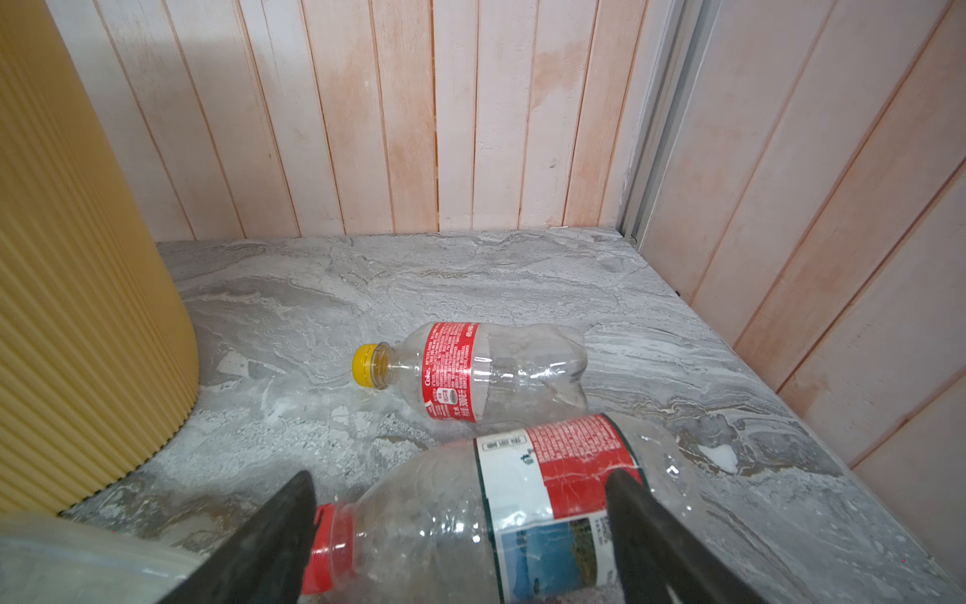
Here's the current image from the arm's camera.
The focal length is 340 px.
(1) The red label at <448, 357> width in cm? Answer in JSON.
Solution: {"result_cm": 3.1}
